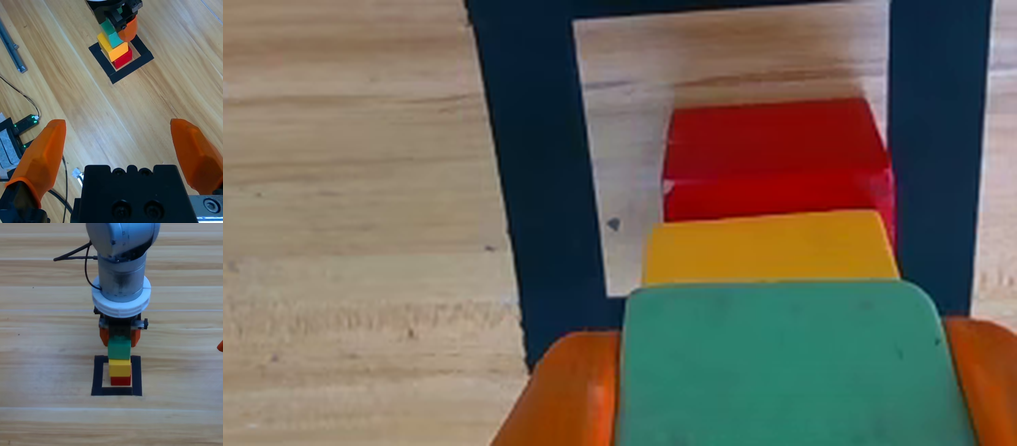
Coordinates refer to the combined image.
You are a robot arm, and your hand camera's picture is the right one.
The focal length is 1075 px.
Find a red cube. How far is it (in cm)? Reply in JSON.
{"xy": [773, 159], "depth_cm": 19.2}
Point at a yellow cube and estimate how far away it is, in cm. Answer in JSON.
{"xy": [767, 245], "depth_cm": 16.7}
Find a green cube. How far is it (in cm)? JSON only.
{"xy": [797, 419], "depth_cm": 11.7}
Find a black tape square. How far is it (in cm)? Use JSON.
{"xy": [531, 137], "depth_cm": 22.3}
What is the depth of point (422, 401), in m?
0.256
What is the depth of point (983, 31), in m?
0.211
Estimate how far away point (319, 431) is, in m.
0.261
